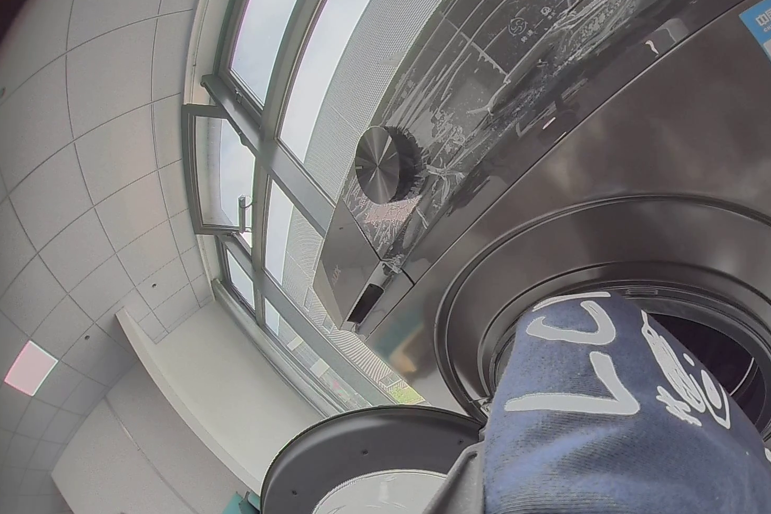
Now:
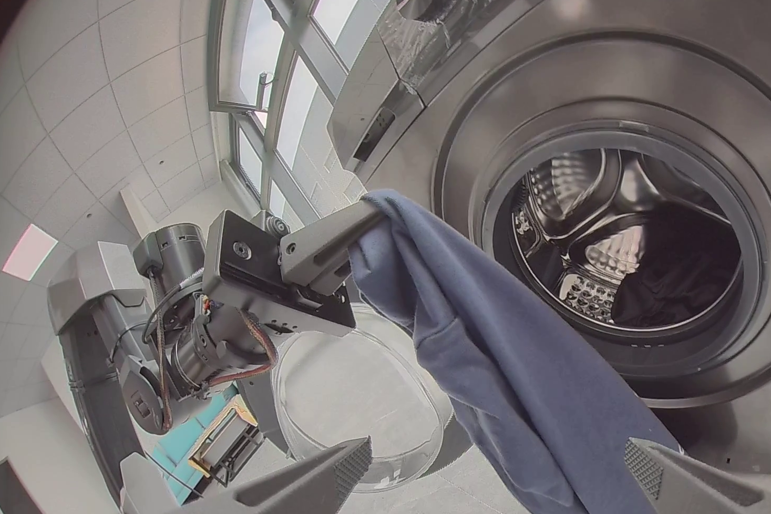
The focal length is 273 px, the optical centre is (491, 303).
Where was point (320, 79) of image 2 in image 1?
[296, 200]
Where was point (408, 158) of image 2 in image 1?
[405, 325]
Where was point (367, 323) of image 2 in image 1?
[399, 487]
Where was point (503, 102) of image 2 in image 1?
[495, 277]
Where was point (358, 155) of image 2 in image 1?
[353, 318]
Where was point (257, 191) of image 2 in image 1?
[251, 308]
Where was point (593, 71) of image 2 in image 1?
[586, 242]
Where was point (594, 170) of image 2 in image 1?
hidden
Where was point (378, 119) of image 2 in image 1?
[366, 291]
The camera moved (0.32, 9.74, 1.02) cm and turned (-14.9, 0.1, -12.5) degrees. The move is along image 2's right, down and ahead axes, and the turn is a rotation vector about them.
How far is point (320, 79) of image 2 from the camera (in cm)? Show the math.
Same point in image 1: (296, 200)
Lens distortion: too large to triangulate
Depth by eye ≈ 98.1 cm
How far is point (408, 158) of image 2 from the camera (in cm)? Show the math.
Same point in image 1: (405, 325)
Lens distortion: too large to triangulate
Depth by eye ≈ 30.2 cm
